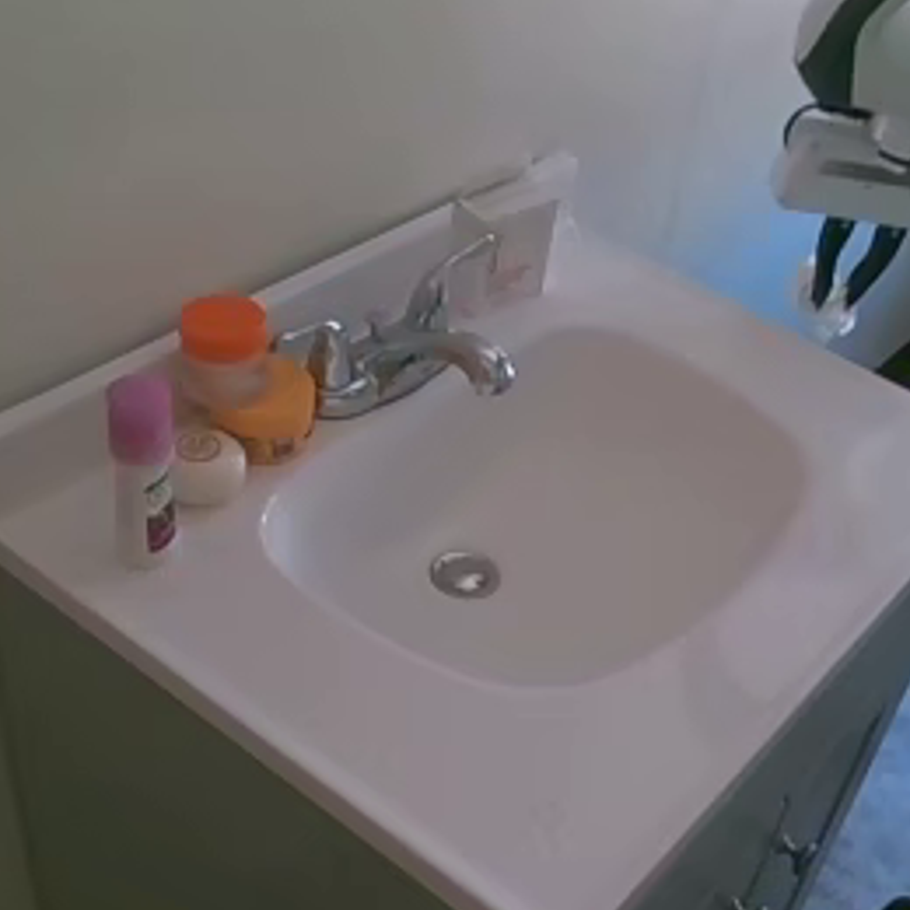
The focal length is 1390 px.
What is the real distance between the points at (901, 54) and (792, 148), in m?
0.171
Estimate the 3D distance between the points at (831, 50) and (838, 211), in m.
0.225
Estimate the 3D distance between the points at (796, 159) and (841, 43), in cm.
18.2
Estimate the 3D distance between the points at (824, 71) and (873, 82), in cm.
3.7
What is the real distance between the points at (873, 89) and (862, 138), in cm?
14.7
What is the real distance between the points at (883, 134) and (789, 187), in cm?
8.7
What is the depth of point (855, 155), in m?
1.168
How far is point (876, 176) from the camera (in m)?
1.185
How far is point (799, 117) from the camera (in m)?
1.154
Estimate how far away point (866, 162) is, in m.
1.176
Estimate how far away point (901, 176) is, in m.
1.188
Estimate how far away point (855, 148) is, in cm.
116.3
